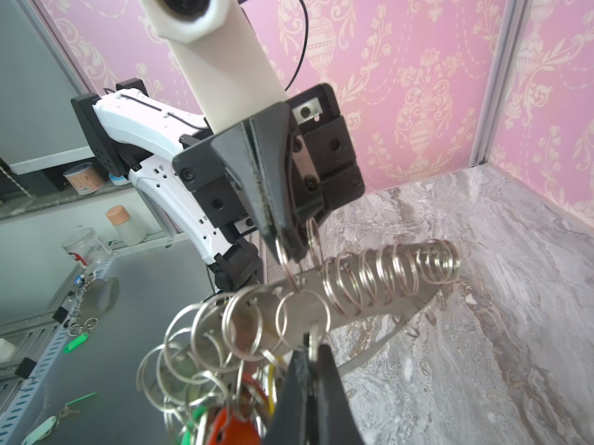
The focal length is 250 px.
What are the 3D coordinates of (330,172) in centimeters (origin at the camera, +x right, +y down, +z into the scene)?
(2.3, -3.1, 16.5)

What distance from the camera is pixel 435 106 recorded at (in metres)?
0.695

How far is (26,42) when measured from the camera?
0.563 metres

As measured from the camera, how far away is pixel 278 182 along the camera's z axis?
98mm

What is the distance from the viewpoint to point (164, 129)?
317mm

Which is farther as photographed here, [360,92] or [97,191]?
[97,191]

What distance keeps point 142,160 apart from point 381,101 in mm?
587

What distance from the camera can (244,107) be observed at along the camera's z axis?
0.451ft

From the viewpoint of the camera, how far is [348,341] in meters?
0.456

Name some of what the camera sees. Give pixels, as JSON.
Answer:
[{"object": "keyring", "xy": [415, 271]}]

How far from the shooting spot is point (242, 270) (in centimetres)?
47.6

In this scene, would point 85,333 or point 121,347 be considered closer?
point 121,347

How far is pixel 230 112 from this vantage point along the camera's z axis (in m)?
0.138

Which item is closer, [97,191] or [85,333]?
[85,333]

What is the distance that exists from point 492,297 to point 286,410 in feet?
1.773

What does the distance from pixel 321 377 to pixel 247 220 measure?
0.117m

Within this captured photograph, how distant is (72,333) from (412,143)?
3.260 ft

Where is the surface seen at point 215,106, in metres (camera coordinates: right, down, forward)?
(-0.043, -0.058, 0.135)
